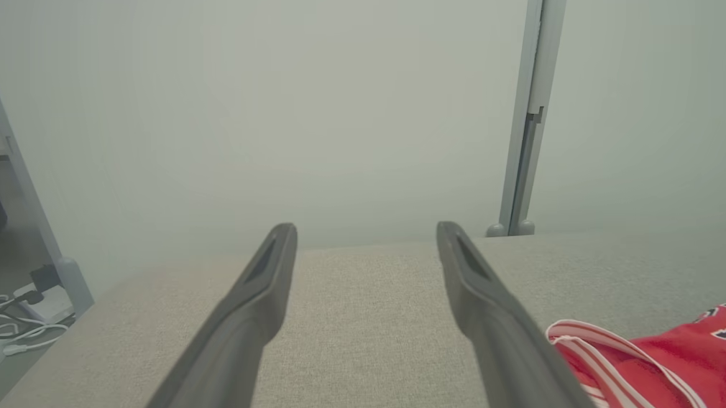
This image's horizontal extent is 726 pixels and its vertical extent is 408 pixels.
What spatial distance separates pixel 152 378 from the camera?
0.30 m

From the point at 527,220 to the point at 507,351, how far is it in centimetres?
83.9

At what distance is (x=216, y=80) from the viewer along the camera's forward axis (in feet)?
2.12

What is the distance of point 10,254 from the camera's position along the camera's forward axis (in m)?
1.25

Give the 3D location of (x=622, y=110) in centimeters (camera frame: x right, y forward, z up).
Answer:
(55.5, 72.3, 20.0)

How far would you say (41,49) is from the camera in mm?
597

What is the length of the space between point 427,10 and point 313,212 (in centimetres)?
45.1

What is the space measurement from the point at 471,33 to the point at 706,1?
1.587ft

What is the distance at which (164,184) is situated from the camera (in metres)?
0.71

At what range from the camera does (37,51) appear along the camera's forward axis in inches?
23.57

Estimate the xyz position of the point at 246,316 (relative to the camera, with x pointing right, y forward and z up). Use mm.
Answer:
(-24, 74, -24)

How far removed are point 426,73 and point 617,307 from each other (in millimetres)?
506

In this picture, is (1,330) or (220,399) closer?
(220,399)

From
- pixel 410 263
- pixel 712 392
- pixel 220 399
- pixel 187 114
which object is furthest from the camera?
pixel 187 114

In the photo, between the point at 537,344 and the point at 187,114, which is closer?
the point at 537,344

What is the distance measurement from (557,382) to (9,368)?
4.266ft

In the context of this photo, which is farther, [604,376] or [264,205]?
[264,205]

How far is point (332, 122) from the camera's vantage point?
69.5 cm

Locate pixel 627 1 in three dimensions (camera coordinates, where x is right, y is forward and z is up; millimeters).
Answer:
(509, 641, 392)

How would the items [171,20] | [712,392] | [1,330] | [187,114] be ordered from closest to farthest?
[712,392]
[171,20]
[187,114]
[1,330]

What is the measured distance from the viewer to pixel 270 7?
24.10 inches

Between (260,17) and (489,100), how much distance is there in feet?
1.50

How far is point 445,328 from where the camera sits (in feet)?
1.08
